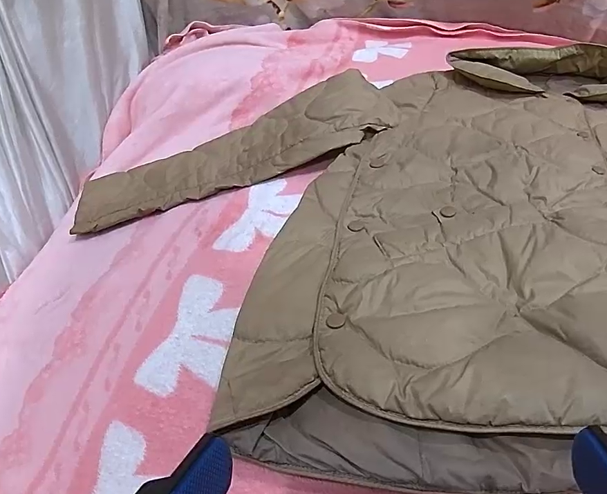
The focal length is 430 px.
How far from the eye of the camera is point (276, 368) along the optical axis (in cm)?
26.0

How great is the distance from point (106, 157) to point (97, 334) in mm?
402

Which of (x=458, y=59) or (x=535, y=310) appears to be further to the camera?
(x=458, y=59)

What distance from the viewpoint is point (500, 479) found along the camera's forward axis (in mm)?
171

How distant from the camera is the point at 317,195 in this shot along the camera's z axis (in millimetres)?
383

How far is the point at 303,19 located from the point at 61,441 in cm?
79.7

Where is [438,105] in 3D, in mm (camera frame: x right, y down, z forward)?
(159, -180, 491)

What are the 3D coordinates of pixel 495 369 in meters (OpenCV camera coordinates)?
(0.100, 0.064, 0.201)

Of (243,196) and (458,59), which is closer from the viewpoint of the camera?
(243,196)

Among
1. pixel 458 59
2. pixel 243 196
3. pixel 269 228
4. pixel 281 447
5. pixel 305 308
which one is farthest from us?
pixel 458 59

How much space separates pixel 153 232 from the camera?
450 mm

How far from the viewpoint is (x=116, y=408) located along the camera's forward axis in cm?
29.3

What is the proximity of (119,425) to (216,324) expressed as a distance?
11.2cm

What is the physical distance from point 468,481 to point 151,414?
222 mm

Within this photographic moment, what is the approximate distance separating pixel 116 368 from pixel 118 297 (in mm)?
84

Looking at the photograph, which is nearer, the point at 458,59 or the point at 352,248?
the point at 352,248

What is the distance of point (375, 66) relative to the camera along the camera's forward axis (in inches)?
25.93

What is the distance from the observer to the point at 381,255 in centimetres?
30.4

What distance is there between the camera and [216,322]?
13.02 inches

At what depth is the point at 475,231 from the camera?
0.306 metres

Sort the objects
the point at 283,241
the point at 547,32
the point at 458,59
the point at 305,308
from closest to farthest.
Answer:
the point at 305,308, the point at 283,241, the point at 458,59, the point at 547,32

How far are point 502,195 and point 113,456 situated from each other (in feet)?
1.231

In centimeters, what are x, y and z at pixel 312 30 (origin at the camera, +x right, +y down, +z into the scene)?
(-0.3, -41.2, 73.7)
